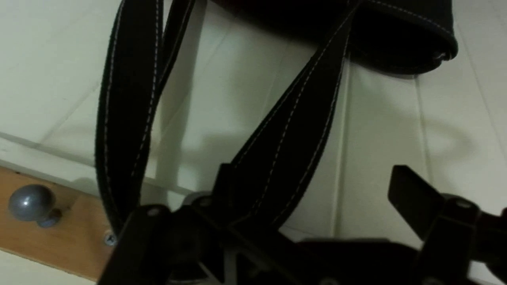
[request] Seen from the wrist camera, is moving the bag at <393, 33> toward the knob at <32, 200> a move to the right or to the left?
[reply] left
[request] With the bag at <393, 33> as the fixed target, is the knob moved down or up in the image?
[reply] up
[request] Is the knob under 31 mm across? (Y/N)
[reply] Y
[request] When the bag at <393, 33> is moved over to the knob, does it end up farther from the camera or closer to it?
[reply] closer
